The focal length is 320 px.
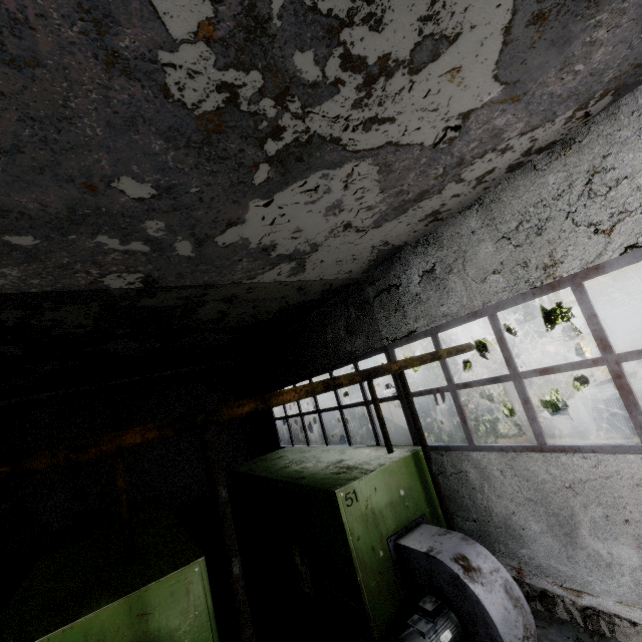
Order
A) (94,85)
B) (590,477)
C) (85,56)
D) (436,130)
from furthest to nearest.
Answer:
(590,477), (436,130), (94,85), (85,56)

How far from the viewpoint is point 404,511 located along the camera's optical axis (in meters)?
5.32

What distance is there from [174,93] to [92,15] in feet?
2.00

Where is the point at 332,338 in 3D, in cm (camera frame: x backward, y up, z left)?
(-958, -52, -34)

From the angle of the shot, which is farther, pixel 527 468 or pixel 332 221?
pixel 527 468

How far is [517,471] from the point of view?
5.51 metres

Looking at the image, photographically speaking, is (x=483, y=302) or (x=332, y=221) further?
(x=483, y=302)

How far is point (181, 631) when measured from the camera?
345 centimetres

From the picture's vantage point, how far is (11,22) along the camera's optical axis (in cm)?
183

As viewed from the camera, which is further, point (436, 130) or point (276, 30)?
point (436, 130)

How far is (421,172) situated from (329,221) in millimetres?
1456

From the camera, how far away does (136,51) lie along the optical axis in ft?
6.97

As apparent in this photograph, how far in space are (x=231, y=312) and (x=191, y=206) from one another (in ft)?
14.7

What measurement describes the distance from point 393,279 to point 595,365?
12.8ft

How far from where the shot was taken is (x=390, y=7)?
2.28 meters

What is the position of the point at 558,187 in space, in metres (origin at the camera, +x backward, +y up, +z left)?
(-4.59, 1.92, -3.40)

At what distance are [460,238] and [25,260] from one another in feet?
21.4

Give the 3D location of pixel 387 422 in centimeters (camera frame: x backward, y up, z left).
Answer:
(-1830, -580, -380)

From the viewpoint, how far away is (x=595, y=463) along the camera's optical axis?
4.59m

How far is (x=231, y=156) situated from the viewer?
126 inches

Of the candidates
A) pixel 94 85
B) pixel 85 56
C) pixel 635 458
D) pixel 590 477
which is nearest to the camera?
pixel 85 56

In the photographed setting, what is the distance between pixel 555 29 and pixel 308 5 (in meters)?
2.27

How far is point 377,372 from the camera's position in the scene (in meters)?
3.41
